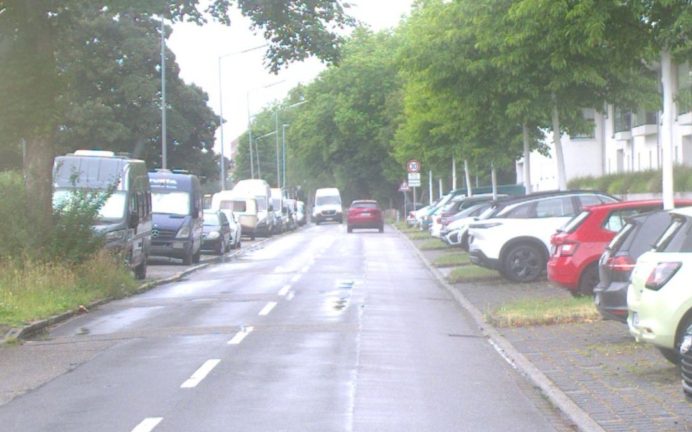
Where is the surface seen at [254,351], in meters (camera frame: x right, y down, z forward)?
(-0.99, 1.45, 23.72)

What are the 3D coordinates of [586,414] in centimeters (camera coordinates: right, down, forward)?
(184, 151, 1669)

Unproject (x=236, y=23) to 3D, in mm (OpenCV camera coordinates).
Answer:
(-2004, -3483, 40091)

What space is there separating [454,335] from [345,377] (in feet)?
24.5

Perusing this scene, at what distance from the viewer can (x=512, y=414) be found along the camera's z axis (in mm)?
16770

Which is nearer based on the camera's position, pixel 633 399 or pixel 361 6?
pixel 633 399

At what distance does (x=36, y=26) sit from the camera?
125 feet

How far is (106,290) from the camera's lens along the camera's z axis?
37797 mm

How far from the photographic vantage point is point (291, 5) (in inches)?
1497

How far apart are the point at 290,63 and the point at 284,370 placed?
21276 millimetres

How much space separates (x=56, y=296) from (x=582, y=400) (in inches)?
712

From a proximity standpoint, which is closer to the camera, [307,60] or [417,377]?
[417,377]

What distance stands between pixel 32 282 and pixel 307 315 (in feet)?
25.3

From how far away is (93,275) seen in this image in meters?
38.2

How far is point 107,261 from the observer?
1533 inches

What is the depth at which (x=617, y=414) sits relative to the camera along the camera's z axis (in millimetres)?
16392

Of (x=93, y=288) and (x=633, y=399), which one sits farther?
(x=93, y=288)

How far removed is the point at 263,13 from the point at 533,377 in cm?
1953

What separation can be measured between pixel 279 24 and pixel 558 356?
18.9 metres

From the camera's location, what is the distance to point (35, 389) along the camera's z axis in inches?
767

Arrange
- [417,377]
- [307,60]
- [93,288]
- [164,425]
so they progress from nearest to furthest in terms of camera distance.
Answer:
[164,425], [417,377], [93,288], [307,60]

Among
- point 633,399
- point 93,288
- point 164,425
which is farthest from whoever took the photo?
point 93,288

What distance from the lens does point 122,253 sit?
3974 centimetres
